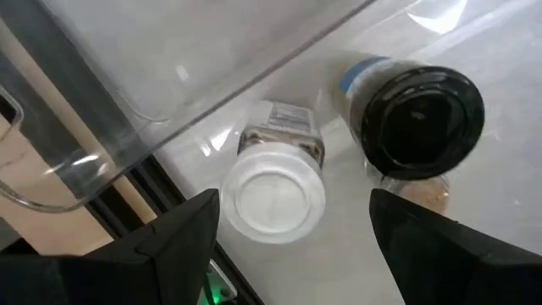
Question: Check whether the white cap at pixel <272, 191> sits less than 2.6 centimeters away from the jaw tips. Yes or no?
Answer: yes

